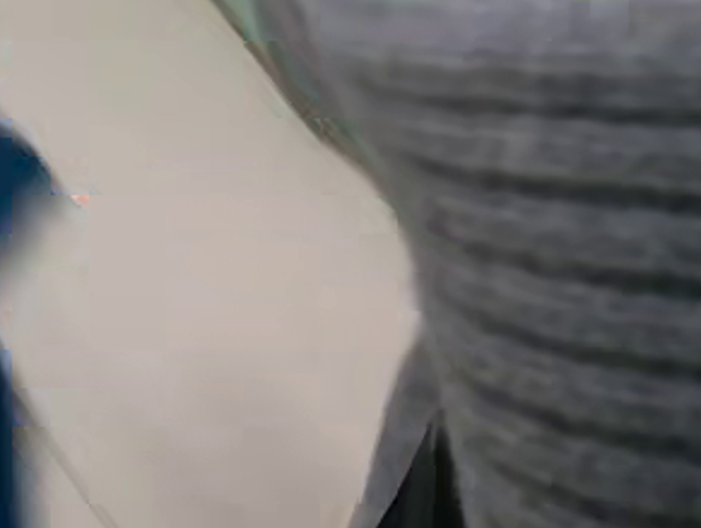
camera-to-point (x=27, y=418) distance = 287 mm
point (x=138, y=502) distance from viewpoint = 288 mm
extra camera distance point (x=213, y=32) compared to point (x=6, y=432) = 159 mm
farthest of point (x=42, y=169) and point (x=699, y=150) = point (x=42, y=169)
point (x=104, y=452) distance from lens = 292 mm
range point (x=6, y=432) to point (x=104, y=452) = 30 mm
